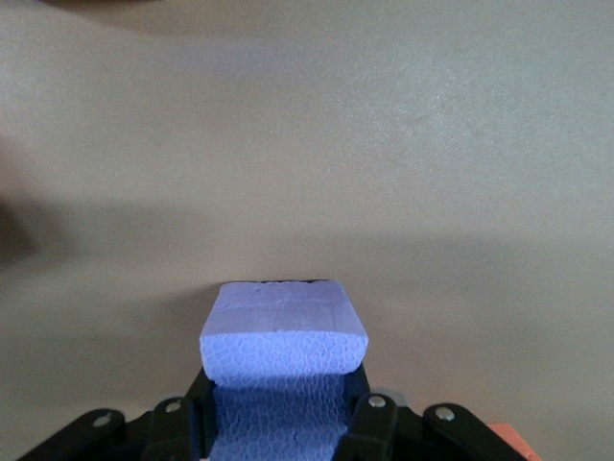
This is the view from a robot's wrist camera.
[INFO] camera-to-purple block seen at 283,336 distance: 12.6 cm
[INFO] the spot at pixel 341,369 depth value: 13.0 cm
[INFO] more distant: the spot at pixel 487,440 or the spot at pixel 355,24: The spot at pixel 355,24
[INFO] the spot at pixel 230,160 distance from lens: 18.1 cm
